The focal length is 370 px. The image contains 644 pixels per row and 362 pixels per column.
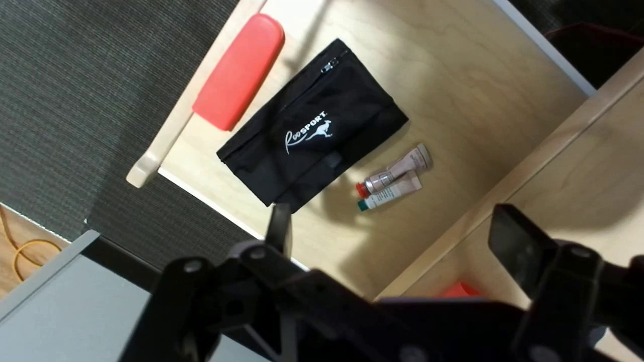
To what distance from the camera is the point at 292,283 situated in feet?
0.31

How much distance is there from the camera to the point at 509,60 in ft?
1.10

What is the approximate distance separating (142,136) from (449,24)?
1.05m

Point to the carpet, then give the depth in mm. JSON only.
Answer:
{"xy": [86, 90], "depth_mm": 1092}

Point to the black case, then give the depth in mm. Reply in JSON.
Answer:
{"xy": [322, 146], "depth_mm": 371}

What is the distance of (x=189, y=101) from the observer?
0.37 metres

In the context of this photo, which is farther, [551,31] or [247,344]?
[247,344]

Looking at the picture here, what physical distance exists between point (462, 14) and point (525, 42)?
63mm

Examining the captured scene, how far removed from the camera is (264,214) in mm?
421

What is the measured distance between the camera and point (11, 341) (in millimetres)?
909

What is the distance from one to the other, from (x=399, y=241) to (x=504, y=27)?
0.24m

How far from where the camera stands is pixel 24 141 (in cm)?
117.7

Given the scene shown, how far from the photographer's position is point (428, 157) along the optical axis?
37.4cm

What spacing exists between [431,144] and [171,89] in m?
0.92

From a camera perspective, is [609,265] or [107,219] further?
[107,219]

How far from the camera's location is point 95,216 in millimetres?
1272

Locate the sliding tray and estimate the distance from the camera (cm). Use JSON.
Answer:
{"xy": [468, 110], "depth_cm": 35.6}

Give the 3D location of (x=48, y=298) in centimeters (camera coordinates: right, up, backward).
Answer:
(-77.6, -32.8, -103.9)

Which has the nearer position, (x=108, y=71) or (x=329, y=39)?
(x=329, y=39)

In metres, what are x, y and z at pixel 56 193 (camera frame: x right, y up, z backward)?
(-0.902, -0.038, -1.246)
